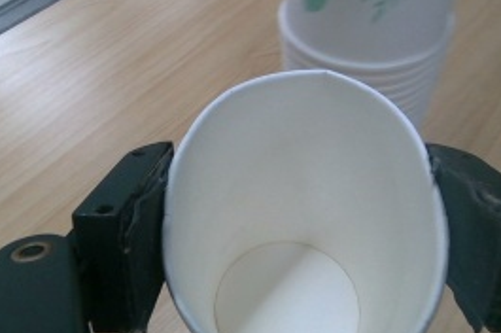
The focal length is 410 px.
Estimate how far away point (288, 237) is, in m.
0.15
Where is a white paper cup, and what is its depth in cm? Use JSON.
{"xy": [307, 229], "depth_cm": 14.7}
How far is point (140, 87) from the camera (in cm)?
30.0
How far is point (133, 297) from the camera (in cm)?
7.6
